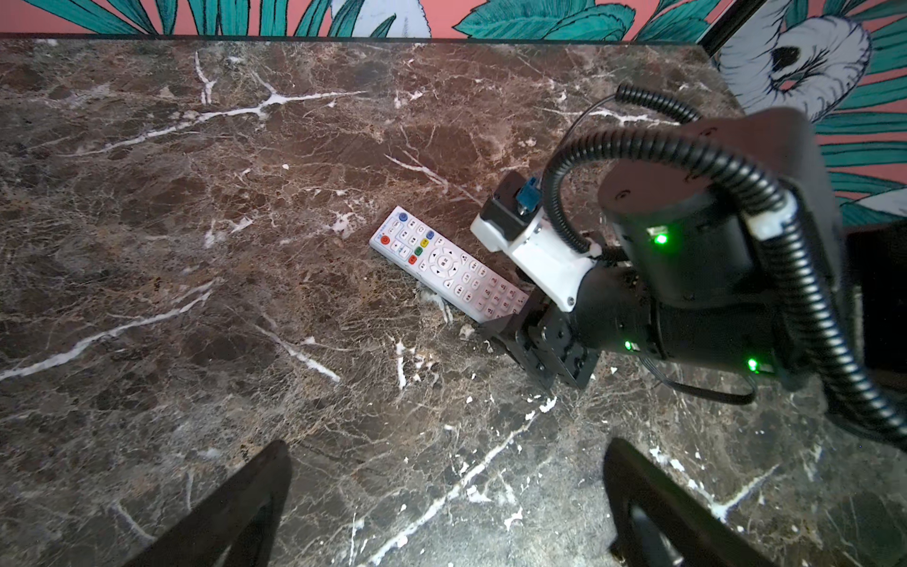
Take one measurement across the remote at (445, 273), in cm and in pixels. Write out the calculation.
True size ≈ 4.6 cm
Endpoints: (434, 290), (462, 250)
Size in the image = √((462 − 434)² + (290 − 250)²) = 49 px
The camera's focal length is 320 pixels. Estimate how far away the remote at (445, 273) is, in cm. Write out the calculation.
Depth = focal length × true size / size in the image = 320 × 4.6 / 49 = 30.0 cm
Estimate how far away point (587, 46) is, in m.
0.524
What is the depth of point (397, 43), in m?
0.428
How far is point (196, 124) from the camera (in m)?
0.326
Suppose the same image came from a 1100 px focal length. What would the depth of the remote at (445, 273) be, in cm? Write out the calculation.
Depth = focal length × true size / size in the image = 1100 × 4.6 / 49 = 103.3 cm
